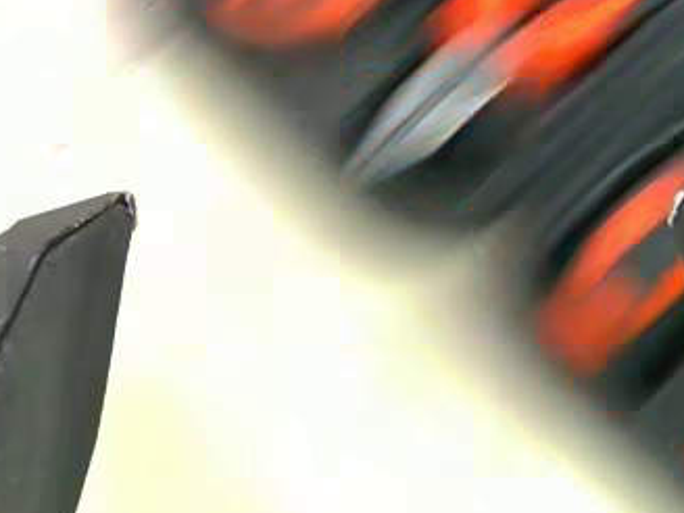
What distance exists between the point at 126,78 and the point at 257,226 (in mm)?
72

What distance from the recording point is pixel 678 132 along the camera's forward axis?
0.214 m

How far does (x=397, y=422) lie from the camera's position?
0.670 feet

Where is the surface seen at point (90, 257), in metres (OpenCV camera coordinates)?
(-0.027, 0.000, 0.090)

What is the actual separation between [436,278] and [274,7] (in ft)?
0.305

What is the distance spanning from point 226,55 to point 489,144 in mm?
84

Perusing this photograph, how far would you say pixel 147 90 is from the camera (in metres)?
0.257

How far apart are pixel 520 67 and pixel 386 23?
4.1 cm

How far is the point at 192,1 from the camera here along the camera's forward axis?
0.821ft

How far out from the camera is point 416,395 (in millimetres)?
207

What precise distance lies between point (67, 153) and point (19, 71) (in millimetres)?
41

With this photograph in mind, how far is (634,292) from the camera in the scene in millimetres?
192

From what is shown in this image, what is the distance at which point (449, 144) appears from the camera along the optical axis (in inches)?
8.57

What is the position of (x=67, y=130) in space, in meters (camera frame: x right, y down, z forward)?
(-0.085, -0.039, 0.252)

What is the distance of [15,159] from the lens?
0.250 m

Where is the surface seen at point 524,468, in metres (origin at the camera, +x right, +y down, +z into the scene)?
(0.042, 0.049, 0.196)

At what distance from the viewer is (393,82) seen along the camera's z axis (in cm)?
22.6

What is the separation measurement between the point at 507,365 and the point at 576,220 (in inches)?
1.58
